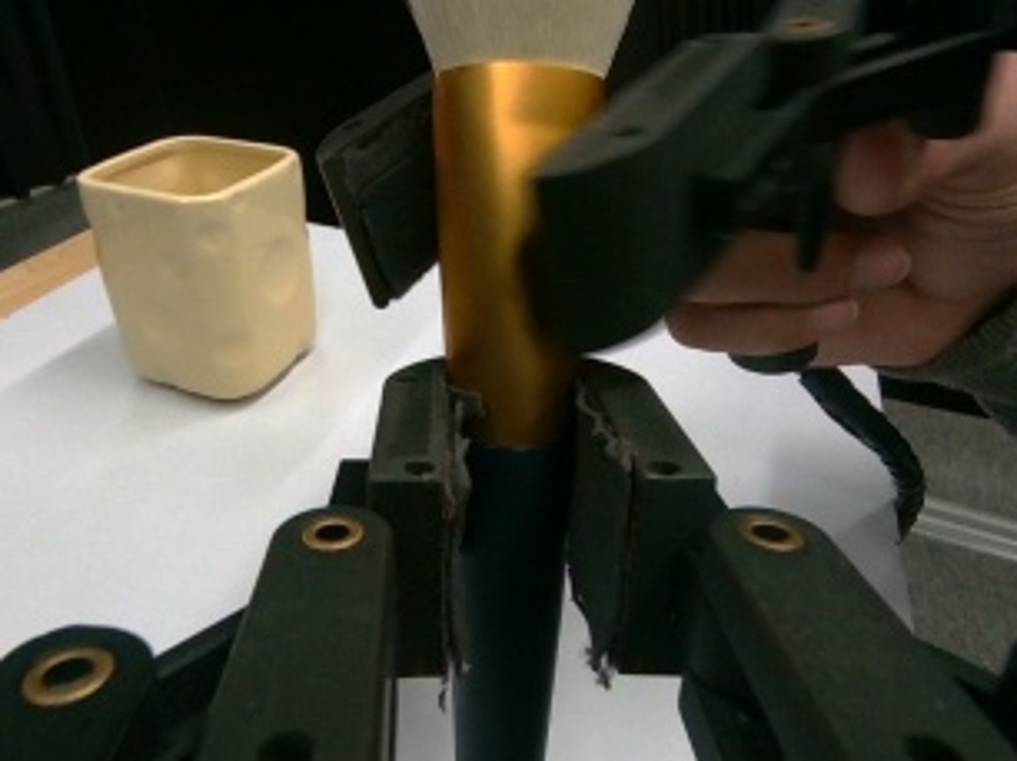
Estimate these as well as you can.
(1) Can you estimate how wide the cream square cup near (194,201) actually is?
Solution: 9.6 centimetres or so.
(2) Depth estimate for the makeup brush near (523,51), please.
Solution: Roughly 8.2 centimetres.
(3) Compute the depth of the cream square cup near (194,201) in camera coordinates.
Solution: Maybe 30.5 centimetres.
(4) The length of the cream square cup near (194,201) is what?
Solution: 13.9 centimetres, roughly.
